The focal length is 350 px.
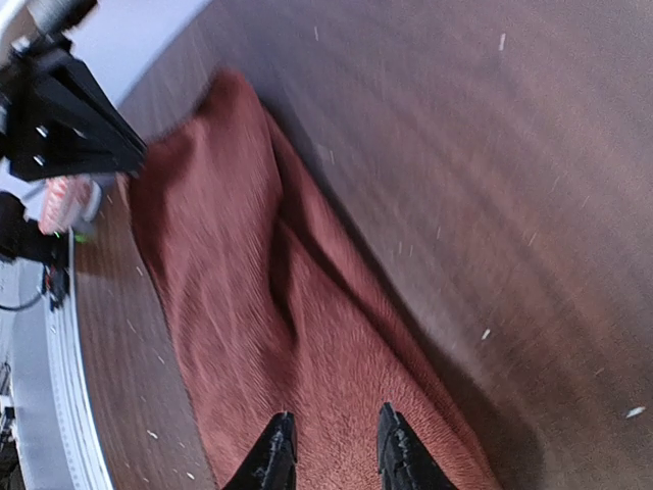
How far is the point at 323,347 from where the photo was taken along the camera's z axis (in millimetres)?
171

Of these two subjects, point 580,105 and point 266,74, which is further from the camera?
point 266,74

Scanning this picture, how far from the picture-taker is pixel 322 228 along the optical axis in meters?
0.187

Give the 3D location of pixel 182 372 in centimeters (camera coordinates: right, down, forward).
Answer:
(-10.5, 9.0, 21.6)

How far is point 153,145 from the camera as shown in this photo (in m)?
0.269

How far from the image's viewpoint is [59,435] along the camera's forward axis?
12.65 inches

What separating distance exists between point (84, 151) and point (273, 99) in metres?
0.138

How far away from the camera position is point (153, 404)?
0.749 feet

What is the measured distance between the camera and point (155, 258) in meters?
0.245

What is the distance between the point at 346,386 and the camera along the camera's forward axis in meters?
0.159

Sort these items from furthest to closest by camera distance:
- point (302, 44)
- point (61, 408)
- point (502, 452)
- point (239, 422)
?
point (61, 408) → point (302, 44) → point (239, 422) → point (502, 452)

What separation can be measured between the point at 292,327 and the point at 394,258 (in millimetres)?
65

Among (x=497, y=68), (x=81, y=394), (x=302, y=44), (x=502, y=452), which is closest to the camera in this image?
(x=502, y=452)

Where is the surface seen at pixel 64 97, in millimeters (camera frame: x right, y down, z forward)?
(-143, -78, 136)

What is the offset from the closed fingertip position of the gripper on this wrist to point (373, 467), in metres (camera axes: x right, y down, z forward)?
(0.019, 0.053, 0.049)

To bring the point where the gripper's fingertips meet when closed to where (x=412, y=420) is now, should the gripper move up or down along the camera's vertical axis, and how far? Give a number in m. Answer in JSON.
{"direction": "down", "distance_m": 0.025}

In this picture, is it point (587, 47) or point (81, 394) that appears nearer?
point (587, 47)

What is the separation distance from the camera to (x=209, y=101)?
258 millimetres

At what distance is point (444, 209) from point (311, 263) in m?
0.074

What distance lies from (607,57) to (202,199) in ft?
0.897

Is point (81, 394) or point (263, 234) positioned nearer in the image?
point (263, 234)

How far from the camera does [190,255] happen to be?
8.98 inches

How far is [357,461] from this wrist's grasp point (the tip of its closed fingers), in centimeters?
7.6

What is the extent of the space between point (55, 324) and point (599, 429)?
578 mm

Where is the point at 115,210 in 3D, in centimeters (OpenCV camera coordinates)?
(-24.0, -3.6, 33.2)

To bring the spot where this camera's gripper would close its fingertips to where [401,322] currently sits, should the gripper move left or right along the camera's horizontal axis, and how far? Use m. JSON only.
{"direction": "right", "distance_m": 0.030}

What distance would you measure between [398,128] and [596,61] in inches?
4.80
